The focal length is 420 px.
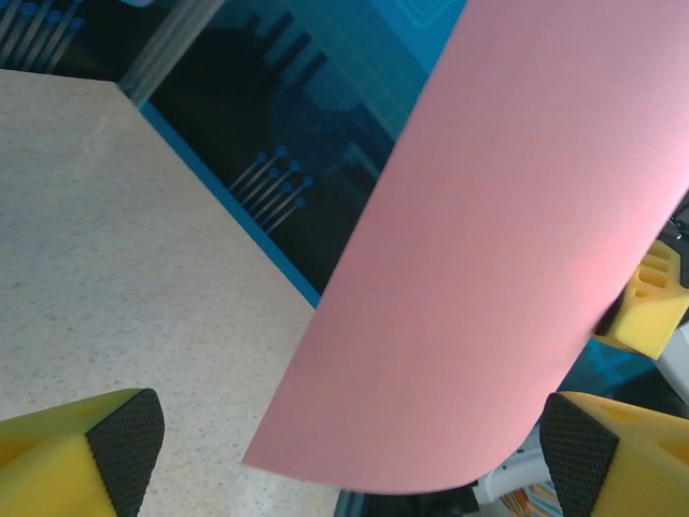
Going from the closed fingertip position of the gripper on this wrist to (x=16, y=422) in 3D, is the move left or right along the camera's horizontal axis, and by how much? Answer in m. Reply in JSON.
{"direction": "left", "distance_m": 0.059}

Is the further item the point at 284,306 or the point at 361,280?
the point at 284,306

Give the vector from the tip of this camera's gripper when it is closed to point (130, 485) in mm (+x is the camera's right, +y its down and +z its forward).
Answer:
(-44, 11, -11)

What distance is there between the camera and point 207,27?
29.11 inches

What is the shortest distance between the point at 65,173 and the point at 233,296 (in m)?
0.265

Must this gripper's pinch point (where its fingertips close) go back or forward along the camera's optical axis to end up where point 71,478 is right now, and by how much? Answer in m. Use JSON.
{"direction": "back", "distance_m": 0.028}

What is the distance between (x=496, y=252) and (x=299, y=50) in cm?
71.3

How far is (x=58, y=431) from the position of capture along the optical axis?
0.070 meters

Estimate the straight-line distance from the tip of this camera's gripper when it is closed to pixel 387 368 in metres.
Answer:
0.039

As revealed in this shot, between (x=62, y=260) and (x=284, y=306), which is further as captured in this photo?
(x=284, y=306)

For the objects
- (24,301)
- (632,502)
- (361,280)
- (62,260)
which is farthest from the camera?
(62,260)

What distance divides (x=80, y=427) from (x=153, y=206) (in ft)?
1.945

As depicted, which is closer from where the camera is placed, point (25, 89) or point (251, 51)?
point (25, 89)

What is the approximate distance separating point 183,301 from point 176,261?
66mm

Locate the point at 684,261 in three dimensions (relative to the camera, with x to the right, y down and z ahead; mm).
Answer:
(147, 1, 180)

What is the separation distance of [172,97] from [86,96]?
176 millimetres

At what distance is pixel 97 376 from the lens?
1.288 ft

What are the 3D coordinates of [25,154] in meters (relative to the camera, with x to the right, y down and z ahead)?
(-0.376, -0.122, 0.488)

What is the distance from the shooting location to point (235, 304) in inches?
24.12

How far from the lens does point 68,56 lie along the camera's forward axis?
2.058 ft

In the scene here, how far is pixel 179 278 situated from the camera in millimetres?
557

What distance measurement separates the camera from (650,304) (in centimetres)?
15.9

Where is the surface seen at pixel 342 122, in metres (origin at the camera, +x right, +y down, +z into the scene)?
(-0.003, -0.240, 0.743)

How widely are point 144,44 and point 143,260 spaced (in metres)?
0.443

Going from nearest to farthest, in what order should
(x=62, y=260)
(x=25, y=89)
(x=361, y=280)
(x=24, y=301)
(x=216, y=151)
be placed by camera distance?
(x=361, y=280)
(x=24, y=301)
(x=62, y=260)
(x=25, y=89)
(x=216, y=151)

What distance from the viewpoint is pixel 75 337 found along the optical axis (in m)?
0.400

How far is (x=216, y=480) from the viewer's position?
16.53 inches
